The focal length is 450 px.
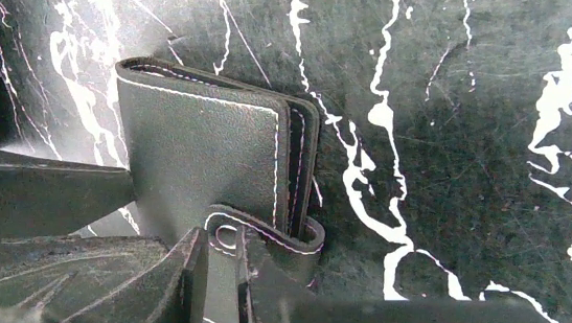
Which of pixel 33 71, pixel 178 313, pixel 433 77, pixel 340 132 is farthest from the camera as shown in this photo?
pixel 33 71

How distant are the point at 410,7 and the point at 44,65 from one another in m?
0.17

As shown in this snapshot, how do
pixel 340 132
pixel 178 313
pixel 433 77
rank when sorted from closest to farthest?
1. pixel 178 313
2. pixel 433 77
3. pixel 340 132

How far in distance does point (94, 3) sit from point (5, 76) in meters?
0.10

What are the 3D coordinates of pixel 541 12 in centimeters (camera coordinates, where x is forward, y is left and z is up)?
(10.2, -5.3, 3.1)

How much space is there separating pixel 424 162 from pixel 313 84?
1.52 inches

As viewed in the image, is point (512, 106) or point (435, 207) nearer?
point (512, 106)

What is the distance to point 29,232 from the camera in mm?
168

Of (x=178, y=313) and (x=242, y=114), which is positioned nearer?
(x=178, y=313)

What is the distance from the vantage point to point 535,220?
119mm

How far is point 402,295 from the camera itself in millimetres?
150

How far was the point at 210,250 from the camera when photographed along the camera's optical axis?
0.17 m

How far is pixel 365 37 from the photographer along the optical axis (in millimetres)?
123

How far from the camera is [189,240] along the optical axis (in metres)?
0.13

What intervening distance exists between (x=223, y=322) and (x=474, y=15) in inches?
6.39

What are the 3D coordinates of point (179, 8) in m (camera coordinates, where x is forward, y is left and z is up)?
(0.152, 0.036, 0.051)

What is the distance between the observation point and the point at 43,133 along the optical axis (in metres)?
0.23

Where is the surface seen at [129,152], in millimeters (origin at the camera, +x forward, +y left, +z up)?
(178, 63, 4)

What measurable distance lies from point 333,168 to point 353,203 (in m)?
0.01

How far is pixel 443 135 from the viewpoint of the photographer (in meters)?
0.12

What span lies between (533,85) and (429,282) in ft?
0.22

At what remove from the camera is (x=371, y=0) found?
0.12 meters
